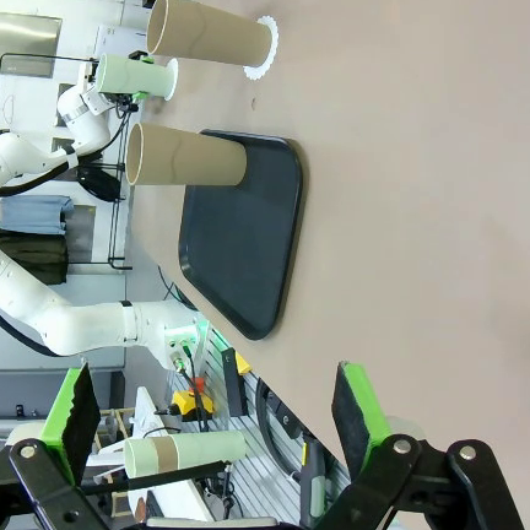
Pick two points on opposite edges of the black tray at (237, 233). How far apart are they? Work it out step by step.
Actual size ≈ 26.4 cm
Edge pixels: (225, 317), (251, 136)
Apparent size = √((251 − 225)² + (317 − 136)²) = 183 px
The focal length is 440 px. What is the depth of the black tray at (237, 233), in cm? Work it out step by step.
Distance from the camera = focal length × actual size ÷ apparent size = 440 × 26.4 ÷ 183 = 63.5 cm
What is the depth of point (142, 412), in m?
1.362
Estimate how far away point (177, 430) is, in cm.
106.8
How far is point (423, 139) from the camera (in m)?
0.342
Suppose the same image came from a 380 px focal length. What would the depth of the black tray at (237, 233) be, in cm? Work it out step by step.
Distance from the camera = focal length × actual size ÷ apparent size = 380 × 26.4 ÷ 183 = 54.8 cm
